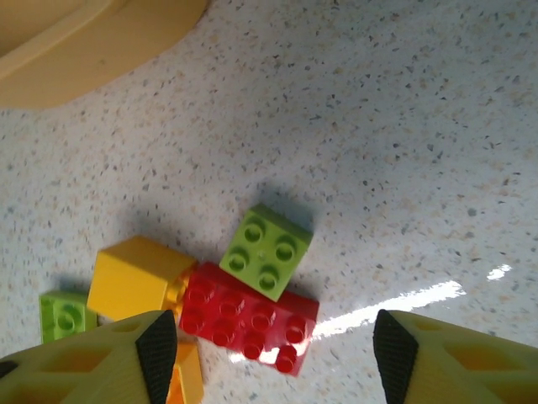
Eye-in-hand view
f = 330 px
the oblong red brick at (x=247, y=315) lateral displacement from the jaws (cm) = 1.2 left
fingertip-to-square green brick at (x=267, y=252) lateral offset (cm) = 0.3 left
end effector to the oblong red brick at (x=247, y=315) axial (cm) = 4.7
forward gripper travel left to the square green brick at (x=267, y=252) (cm) = 5.5
